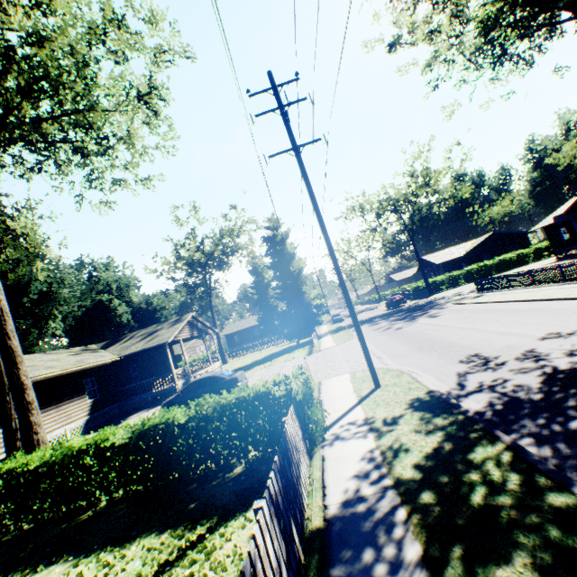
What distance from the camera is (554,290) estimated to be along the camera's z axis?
52.5 ft

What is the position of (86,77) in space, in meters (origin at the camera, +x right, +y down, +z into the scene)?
(-7.01, -7.29, 9.99)

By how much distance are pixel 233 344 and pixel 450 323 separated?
186 ft

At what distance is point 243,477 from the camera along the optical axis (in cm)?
650

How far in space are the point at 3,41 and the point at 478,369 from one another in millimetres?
17999

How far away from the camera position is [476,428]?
17.6ft

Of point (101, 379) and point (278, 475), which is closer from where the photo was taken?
point (278, 475)

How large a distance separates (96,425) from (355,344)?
1919 cm

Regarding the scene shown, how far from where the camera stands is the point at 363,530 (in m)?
3.88

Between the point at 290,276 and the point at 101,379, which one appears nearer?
the point at 101,379

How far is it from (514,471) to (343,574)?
8.96 feet

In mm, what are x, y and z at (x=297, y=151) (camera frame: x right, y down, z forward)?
(306, -4915, 10312)

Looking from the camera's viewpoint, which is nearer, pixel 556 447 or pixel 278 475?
pixel 278 475

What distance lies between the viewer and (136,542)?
5453 millimetres

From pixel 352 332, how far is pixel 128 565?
25.7 m

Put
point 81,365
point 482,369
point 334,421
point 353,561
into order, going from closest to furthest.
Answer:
point 353,561, point 334,421, point 482,369, point 81,365

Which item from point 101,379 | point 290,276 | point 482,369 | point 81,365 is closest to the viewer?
point 482,369

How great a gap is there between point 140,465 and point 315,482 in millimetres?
4559

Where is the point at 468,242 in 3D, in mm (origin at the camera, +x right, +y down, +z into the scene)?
(34016, -8611, 54562)

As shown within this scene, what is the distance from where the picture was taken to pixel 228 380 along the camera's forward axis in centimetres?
1538

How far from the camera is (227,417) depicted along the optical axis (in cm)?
684

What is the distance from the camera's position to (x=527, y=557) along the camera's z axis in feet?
9.47

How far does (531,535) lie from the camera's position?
3.09 metres
